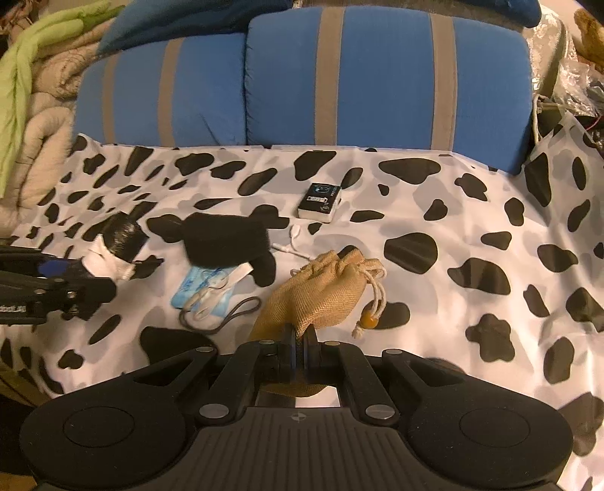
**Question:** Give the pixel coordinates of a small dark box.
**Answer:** (320, 201)

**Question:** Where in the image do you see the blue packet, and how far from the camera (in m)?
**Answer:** (196, 289), 0.321 m

